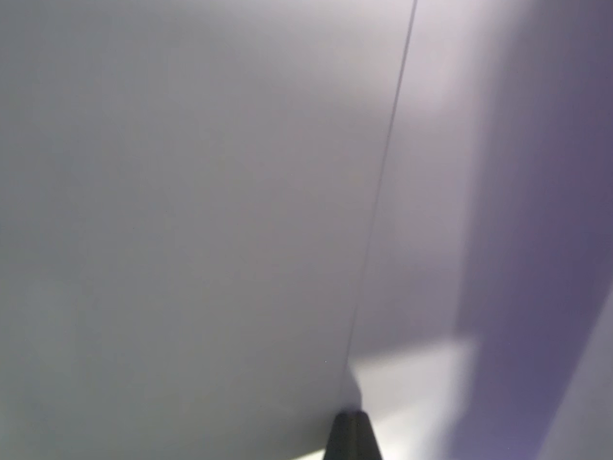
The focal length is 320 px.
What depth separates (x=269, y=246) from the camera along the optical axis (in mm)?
71

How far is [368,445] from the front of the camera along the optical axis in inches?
2.98

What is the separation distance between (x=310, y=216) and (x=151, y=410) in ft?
0.174

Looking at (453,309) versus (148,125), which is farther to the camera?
(453,309)

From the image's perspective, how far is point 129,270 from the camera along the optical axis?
0.066 metres

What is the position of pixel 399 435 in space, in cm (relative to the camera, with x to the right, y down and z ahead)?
(3.0, 6.1, 9.7)

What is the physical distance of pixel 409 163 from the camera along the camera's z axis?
72 mm

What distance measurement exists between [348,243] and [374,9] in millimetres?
44

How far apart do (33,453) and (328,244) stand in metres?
0.072

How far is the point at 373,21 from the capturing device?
62 millimetres

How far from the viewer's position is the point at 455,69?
2.64 inches

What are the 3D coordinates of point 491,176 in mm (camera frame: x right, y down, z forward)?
(47, -13, 77)

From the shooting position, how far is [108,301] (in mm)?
66

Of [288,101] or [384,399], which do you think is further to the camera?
[384,399]

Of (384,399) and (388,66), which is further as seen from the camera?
(384,399)

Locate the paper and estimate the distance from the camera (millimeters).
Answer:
(136, 206), 63 millimeters

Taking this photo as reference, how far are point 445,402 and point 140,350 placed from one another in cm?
8.9

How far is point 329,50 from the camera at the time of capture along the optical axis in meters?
0.062
